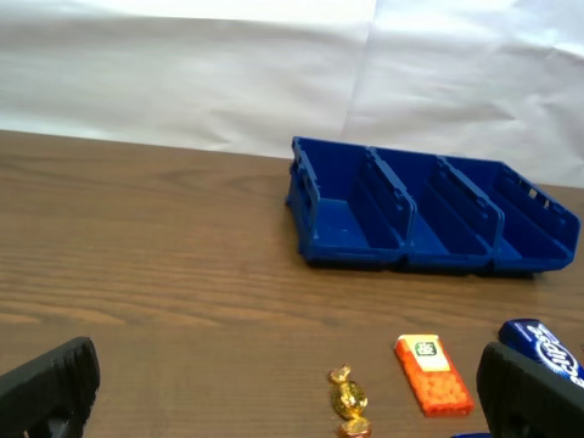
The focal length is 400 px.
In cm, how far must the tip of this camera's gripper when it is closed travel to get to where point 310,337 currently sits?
23.7

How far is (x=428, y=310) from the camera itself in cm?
38.0

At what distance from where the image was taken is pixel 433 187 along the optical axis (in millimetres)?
512

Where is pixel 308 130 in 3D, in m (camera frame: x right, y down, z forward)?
(0.025, -0.135, 0.605)

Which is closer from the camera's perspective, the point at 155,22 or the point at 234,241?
the point at 234,241

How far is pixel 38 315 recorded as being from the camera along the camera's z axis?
11.50 inches

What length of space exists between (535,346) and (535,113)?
0.47m

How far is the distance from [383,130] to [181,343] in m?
0.46

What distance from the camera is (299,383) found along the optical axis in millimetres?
286

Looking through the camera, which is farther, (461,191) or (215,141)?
(215,141)

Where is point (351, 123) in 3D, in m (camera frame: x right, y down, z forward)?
(0.090, -0.147, 0.610)

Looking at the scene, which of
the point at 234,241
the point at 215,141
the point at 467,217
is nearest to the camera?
the point at 234,241

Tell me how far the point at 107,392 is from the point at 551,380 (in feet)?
0.85

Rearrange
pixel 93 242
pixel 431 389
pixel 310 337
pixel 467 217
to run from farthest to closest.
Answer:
pixel 467 217
pixel 93 242
pixel 310 337
pixel 431 389

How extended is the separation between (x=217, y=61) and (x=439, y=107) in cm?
34.5

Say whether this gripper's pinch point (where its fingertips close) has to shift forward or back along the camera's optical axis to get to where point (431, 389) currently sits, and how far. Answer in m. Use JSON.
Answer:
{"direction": "forward", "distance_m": 0.195}

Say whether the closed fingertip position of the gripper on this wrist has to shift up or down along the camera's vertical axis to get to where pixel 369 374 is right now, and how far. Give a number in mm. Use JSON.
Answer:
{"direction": "down", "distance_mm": 83}

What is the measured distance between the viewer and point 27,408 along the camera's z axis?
0.245 feet

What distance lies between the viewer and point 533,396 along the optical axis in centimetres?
7.3

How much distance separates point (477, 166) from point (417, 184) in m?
0.09

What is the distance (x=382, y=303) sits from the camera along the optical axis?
1.235 ft

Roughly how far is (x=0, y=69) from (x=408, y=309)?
57.8 cm

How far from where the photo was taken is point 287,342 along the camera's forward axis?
316 mm

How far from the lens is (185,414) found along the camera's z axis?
0.821ft

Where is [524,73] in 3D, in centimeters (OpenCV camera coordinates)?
(35.6, -22.2, 61.0)

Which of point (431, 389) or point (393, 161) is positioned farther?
point (393, 161)

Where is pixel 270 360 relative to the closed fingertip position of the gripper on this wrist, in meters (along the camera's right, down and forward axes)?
(-0.013, 0.071, 0.202)
